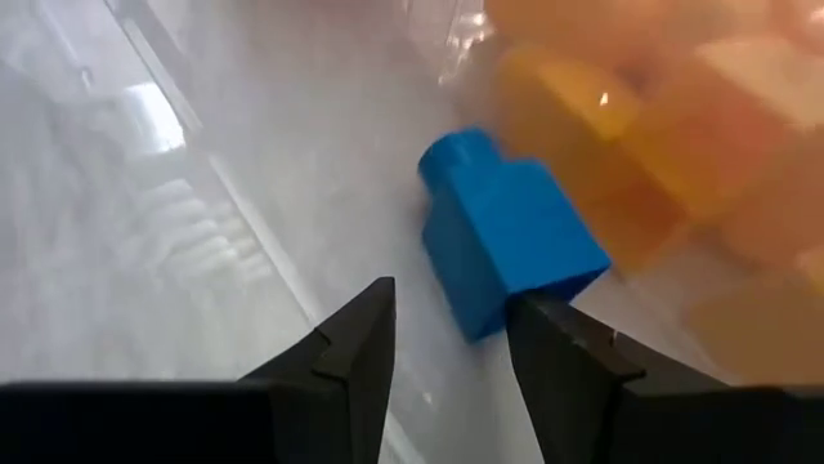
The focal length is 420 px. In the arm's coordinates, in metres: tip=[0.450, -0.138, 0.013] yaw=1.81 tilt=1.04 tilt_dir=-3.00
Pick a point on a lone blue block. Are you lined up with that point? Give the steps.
Lone blue block: pixel (510, 232)
Going straight down, the gripper lands at: (439, 325)
Error right in the picture ≈ 0.010 m
Error up in the picture ≈ 0.009 m
Picture right, in the arm's axes = (cos(yaw), sin(yaw)) = (cos(1.81), sin(1.81)) = (-0.237, 0.972)
Picture up, in the arm's axes = (-sin(yaw), cos(yaw)) = (-0.972, -0.237)
Move = error right · picture right + error up · picture up = 0.010 · (-0.237, 0.972) + 0.009 · (-0.972, -0.237) = (-0.011, 0.008) m
Target = tip + move = (0.450, -0.138) + (-0.011, 0.008) = (0.439, -0.130) m
Distance to move = √((-0.011)² + 0.008²) = 0.014 m
Lined up (within 0.02 m)? 0.014 < 0.02, so yes
